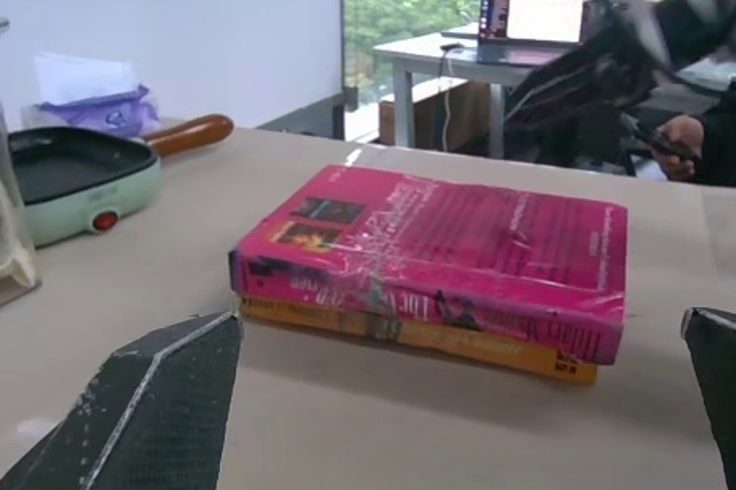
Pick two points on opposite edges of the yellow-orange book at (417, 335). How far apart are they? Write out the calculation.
True size ~ 22.3 cm
Edge pixels: (243, 301), (596, 371)
Size in the image = sqrt((596 - 243)**2 + (371 - 301)**2) = 360 px
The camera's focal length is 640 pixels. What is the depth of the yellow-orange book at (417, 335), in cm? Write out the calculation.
Depth = focal length * true size / size in the image = 640 * 22.3 / 360 = 39.6 cm
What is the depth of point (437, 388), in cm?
36.8
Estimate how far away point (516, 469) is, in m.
0.312
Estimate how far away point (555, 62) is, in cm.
45.7
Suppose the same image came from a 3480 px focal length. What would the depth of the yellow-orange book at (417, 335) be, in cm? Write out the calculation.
Depth = focal length * true size / size in the image = 3480 * 22.3 / 360 = 215.6 cm
